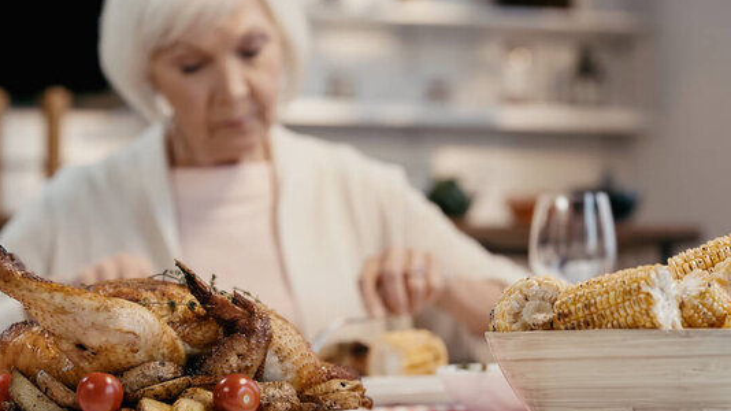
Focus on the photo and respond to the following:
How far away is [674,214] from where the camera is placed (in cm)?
403

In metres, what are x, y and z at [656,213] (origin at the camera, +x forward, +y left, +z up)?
(4.16, -1.25, -0.03)

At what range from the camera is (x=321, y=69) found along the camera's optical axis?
3.95 metres

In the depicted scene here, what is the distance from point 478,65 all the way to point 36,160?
1835 millimetres

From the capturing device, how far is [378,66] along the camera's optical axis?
4013 millimetres

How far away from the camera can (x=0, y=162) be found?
3675 mm

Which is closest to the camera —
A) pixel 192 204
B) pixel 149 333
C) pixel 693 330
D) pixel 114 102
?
pixel 693 330

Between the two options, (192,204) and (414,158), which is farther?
(414,158)

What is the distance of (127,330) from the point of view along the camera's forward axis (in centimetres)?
62

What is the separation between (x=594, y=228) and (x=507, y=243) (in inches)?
88.5

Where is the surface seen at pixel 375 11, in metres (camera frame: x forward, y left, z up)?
(3.80, -0.04, 0.76)

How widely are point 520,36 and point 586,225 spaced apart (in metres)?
3.03

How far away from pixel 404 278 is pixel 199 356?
2.61 ft

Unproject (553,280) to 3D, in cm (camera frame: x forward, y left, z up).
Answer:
(62, -12, -5)

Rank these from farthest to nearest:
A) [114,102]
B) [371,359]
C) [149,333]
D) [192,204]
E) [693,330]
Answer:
[114,102] → [192,204] → [371,359] → [149,333] → [693,330]

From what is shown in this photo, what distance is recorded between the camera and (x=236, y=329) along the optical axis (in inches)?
26.0

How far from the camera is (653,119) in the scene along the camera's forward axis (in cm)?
415

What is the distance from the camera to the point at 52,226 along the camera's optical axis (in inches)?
78.7

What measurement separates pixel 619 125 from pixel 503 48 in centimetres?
59

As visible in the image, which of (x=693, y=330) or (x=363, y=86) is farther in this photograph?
(x=363, y=86)

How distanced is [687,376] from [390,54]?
3.56m

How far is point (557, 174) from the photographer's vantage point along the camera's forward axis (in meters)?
4.21
